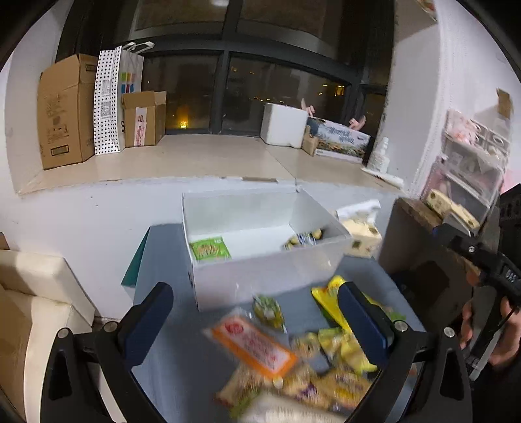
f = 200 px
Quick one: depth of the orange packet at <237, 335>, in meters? 0.267 m.
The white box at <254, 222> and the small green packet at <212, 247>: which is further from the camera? The white box.
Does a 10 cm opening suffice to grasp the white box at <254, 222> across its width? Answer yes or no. No.
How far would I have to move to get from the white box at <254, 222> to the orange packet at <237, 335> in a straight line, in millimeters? 291 mm.
